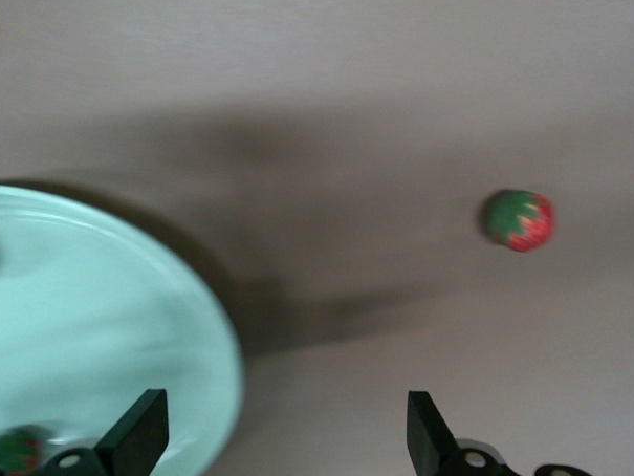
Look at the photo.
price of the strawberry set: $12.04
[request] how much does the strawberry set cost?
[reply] it costs $12.04.
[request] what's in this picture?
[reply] a pale teal plate sits on a greyish surface with a strawberry-like object partly visible at its lower left, another one lies off to the right, and two black gripper fingers poke in from the bottom.
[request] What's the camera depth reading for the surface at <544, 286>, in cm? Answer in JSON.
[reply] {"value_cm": 25.1}
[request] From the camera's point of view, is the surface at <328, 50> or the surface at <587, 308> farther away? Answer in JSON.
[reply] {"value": "surface at <587, 308>"}
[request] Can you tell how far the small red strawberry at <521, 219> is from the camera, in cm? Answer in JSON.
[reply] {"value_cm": 21.3}
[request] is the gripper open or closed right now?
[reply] it's open, with a wide gap between the two black fingers.
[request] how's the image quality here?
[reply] it's a bit soft and blurry, with dim light and soft shadows across the surface.
